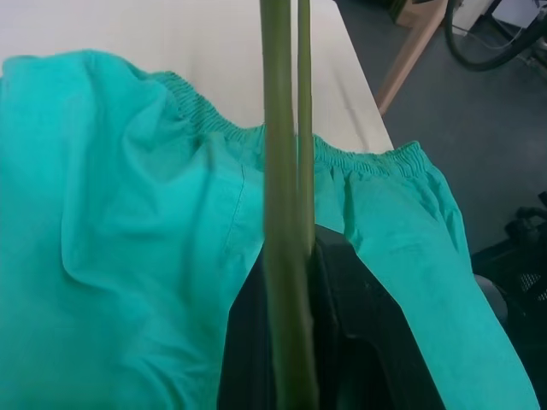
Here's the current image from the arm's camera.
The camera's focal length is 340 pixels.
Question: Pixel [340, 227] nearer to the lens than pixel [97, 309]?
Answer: No

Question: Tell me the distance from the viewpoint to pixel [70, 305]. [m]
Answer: 0.144

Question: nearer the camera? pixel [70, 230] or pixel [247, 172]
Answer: pixel [70, 230]

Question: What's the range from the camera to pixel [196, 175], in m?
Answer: 0.171

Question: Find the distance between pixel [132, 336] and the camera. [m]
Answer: 0.140

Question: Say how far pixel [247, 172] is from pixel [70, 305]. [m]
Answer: 0.102

